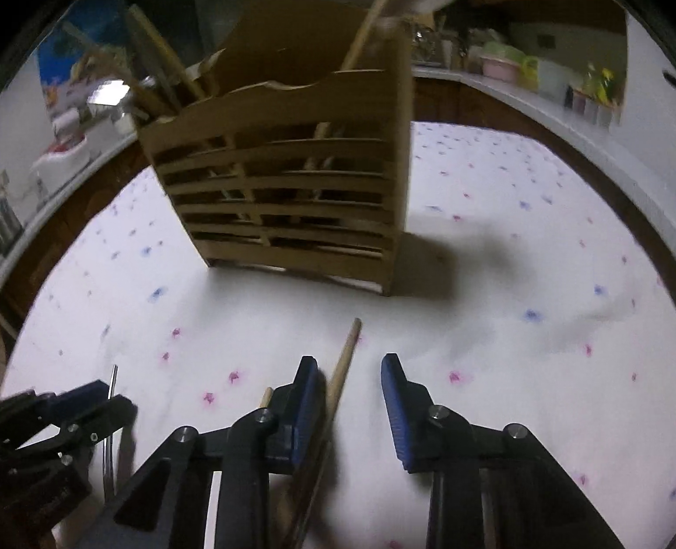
Please report the distance between the lens and the point at [226, 109]. In cm, please. Use a full sentence.
The distance from the camera to the point at [226, 109] is 9.3 cm.
Of the point at [288, 318] and the point at [116, 291], which has the smaller depth? Use a full sentence.
For the point at [288, 318] versus the point at [116, 291], closer to the camera is the point at [288, 318].
Need depth of the point at [462, 96] from the camera. In cm, please. Use a full sentence.
The photo places the point at [462, 96] at a depth of 81.2 cm.
How far into the scene is the point at [214, 392], counting from the camera? In cm, please. Tell me briefly.
The camera depth at the point at [214, 392] is 12.0 cm.
